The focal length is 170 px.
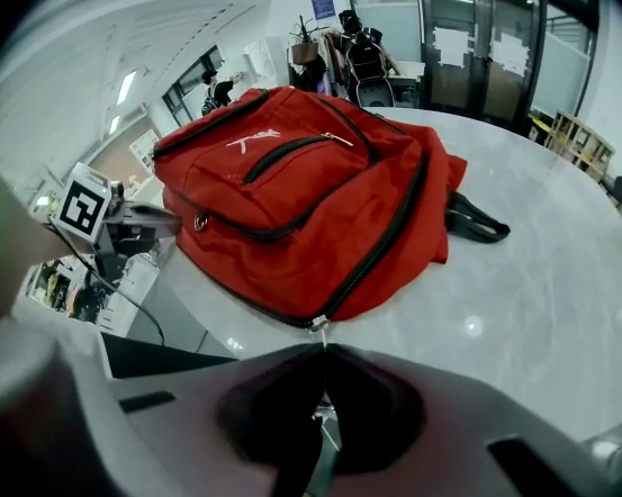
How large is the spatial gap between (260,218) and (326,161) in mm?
92

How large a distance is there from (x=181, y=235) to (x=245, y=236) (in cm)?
14.6

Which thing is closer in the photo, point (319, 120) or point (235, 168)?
point (235, 168)

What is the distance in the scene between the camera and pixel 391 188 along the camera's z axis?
15.9 cm

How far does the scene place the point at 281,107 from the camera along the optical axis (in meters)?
0.21

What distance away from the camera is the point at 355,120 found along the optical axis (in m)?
0.22

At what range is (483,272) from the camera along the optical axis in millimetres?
111

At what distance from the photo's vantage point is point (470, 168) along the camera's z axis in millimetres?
190

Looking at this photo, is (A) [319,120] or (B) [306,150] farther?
(A) [319,120]

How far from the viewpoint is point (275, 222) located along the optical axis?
6.06 inches

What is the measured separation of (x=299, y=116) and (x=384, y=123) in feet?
0.40

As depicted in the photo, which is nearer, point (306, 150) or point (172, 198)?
point (306, 150)

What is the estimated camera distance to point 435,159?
0.483 feet

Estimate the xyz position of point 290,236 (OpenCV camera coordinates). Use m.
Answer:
(-0.018, -0.010, 0.147)

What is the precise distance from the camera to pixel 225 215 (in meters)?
0.17

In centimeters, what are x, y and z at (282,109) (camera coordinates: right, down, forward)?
(-4.3, -19.7, 20.6)

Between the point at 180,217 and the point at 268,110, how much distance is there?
0.21 meters

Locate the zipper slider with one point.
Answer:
(316,325)

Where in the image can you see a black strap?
(477, 223)
